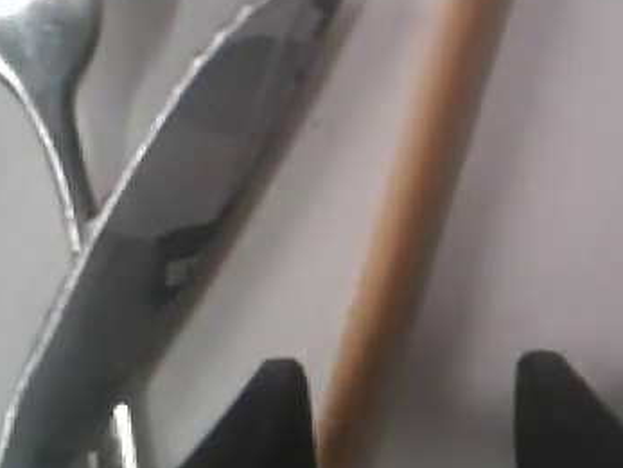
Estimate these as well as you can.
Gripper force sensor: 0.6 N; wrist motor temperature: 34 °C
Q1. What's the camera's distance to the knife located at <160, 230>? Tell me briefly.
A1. Close to 13.9 cm.

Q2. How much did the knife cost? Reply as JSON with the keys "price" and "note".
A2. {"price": null, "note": "The price can't be told from the photo."}

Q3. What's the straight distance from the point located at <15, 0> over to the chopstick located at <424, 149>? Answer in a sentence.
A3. It's about 6.8 cm.

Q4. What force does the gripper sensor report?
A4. 0.6 N

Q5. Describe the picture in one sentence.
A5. A blurry close-up shows shiny metal cutlery, including a knife, beside a brown stick on a pale surface, with two dark gripper fingers at the bottom edge.

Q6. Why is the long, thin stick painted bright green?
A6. It isn't green; the stick is a brownish-orange color.

